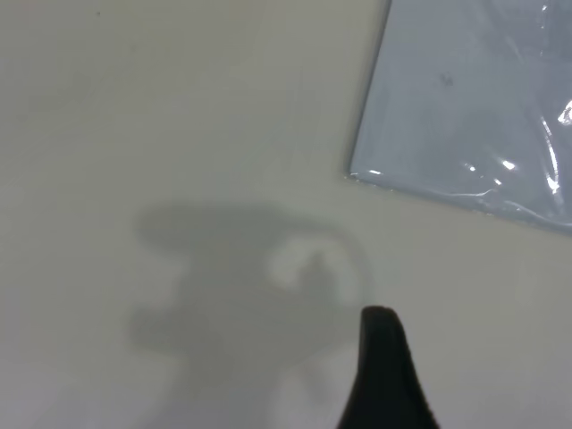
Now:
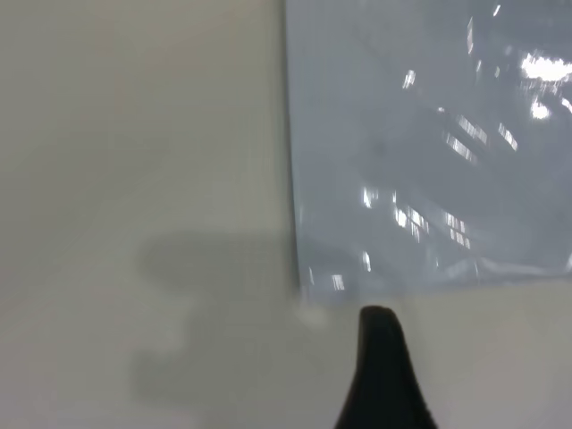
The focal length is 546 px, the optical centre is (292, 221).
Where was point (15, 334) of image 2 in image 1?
[125, 188]
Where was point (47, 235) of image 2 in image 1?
[163, 116]
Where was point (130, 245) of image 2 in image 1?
[225, 137]
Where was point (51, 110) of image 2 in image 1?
[183, 15]
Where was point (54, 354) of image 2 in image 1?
[152, 210]
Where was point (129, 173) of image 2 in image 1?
[234, 79]
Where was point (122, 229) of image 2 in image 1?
[221, 123]
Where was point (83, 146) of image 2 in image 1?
[203, 50]
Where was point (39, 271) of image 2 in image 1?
[152, 142]
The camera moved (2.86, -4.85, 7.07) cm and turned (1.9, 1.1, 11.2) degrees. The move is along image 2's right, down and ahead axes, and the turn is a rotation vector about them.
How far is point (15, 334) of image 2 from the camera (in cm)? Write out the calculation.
In image 1: (125, 188)
Lens distortion: small
Corrected for the turn = (125, 188) rotated by (-1.9, -1.1, -11.2) degrees = (112, 240)
Parallax in x = 112 - 15 = 97 px
Pixels from centre = 112 - 292 = -180 px
Depth = (focal length × move right - pixels from centre × move ahead) / parallax = (546 × 2.86 - (-180) × 7.07) / 97 = (1561.56 - (-1272.6)) / 97 = 2834.16 / 97 = 29.2 cm
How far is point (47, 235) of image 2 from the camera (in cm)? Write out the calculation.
In image 1: (163, 116)
Lens distortion: small
Corrected for the turn = (163, 116) rotated by (-1.9, -1.1, -11.2) degrees = (136, 162)
Parallax in x = 136 - 47 = 89 px
Pixels from centre = 136 - 292 = -156 px
Depth = (focal length × move right - pixels from centre × move ahead) / parallax = (546 × 2.86 - (-156) × 7.07) / 89 = (1561.56 - (-1102.92)) / 89 = 2664.48 / 89 = 29.9 cm
